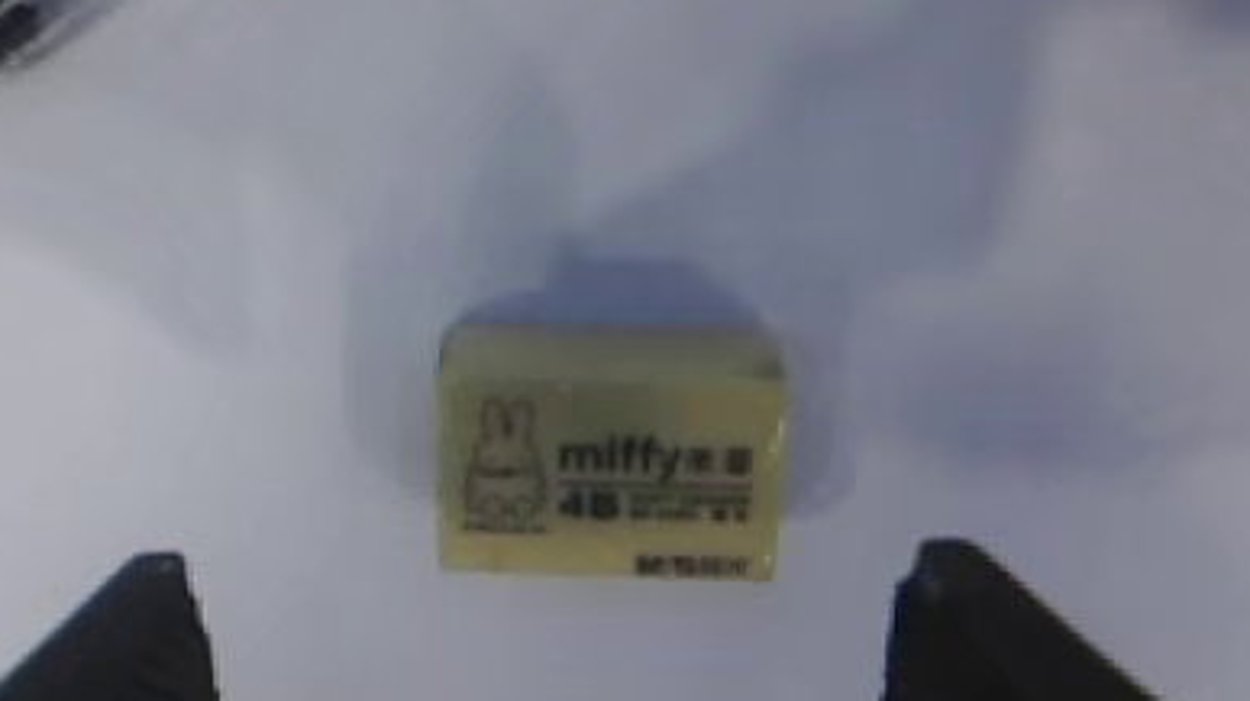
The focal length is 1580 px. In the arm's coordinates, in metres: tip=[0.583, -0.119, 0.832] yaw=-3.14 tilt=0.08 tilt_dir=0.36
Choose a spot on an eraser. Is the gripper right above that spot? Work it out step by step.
Eraser: pixel (612, 457)
Where the gripper would land: (552, 422)
Error right in the image ≈ 0.006 m
Error up in the image ≈ -0.003 m
Image right, in the arm's axes = (cos(yaw), sin(yaw)) = (cos(-3.14), sin(-3.14)) = (-1.000, -0.002)
Image up, in the arm's axes = (-sin(yaw), cos(yaw)) = (0.002, -1.000)
Move = error right × image right + error up × image up = 0.006 × (-1.000, -0.002) + (-0.003) × (0.002, -1.000) = (-0.006, 0.003) m
New position = tip + move = (0.583, -0.119) + (-0.006, 0.003) = (0.577, -0.116) m
Length of the move = √((-0.006)² + 0.003²) = 0.007 m
Lined up (within 0.02 m)? 0.007 < 0.02, so yes
